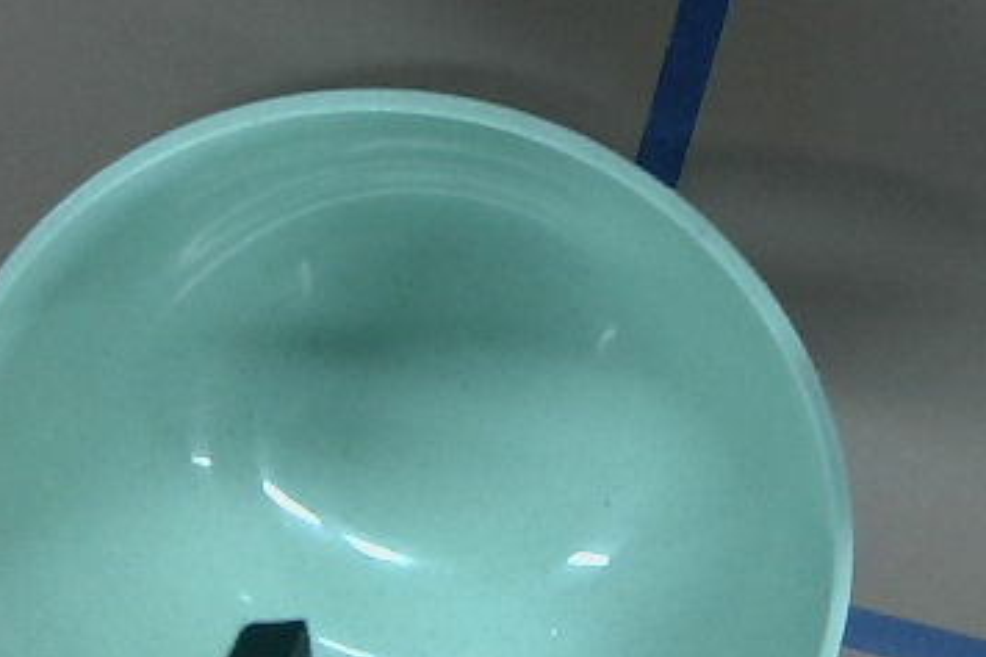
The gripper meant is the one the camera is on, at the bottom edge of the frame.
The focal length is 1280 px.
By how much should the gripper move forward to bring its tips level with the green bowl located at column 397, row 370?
~10.0 cm
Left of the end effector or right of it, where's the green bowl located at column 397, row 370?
Left
